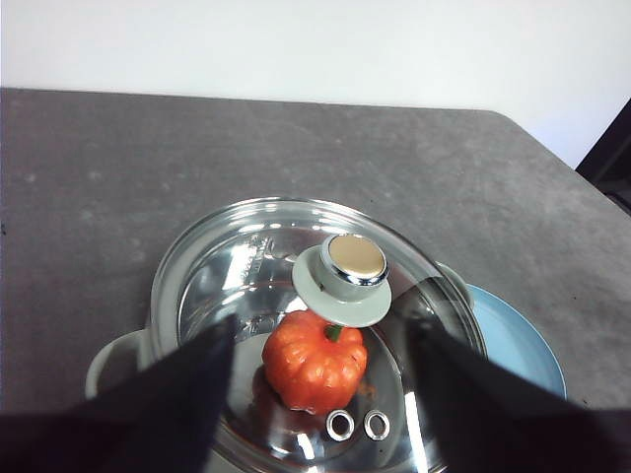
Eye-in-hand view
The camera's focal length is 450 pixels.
how far should the hand go to the side and up or down to be in front of the orange-red pumpkin at (x=314, y=360)
=> Left by 0.006 m and down by 0.124 m.
So is the knob at (x=347, y=274) left of the fingers, or right of them?
=> Right.
In gripper-forward terms, how far away is the lid at (x=245, y=266) from the tips?
=> 0.226 m.
lateral delta fingertips to the lid at (x=245, y=266)
=> Left by 0.064 m.
From the fingertips, how far forward (along the gripper axis) is the knob at (x=347, y=274)?
=> 0.132 m.
